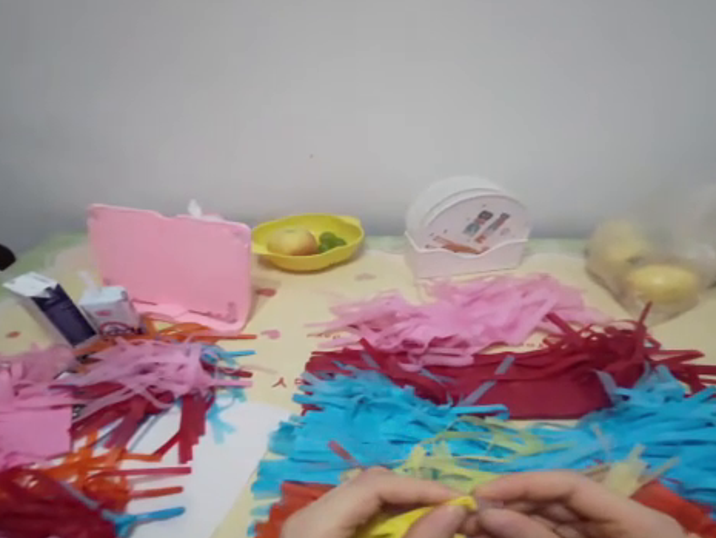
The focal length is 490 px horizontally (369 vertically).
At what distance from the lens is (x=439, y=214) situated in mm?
703

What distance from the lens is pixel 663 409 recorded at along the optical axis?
0.46 m

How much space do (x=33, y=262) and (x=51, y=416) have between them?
523 mm

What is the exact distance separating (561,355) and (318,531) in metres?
0.47

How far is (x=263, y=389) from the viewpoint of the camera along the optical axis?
0.54m

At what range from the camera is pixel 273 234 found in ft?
2.61

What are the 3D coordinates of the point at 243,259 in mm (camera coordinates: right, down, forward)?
(-143, -15, 617)

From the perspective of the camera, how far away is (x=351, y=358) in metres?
0.59

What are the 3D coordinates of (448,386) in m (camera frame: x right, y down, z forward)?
(0.097, 0.169, 0.512)

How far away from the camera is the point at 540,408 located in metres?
0.48

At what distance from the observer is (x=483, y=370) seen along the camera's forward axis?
554mm

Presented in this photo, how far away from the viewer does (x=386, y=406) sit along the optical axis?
46.7 cm

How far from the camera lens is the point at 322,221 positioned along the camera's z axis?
864 mm

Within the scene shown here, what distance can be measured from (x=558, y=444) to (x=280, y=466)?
266 millimetres

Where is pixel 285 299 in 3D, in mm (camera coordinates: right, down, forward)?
(-108, 63, 724)

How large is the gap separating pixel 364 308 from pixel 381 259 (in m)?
0.20

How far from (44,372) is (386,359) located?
0.41 meters
